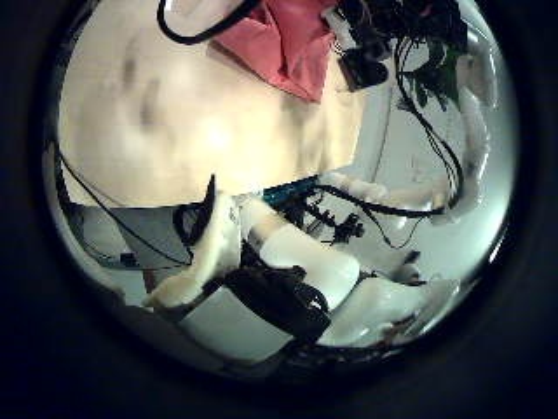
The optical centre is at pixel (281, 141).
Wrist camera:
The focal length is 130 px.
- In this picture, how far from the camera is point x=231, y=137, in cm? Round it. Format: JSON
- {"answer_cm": 24}
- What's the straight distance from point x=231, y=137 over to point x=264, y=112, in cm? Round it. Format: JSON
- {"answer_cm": 9}
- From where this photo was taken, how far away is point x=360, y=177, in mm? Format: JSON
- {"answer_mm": 1190}
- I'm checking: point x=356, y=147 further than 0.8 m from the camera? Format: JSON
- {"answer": true}
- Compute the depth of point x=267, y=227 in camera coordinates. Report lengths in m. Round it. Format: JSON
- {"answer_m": 0.22}
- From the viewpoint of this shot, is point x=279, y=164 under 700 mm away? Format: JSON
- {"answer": true}
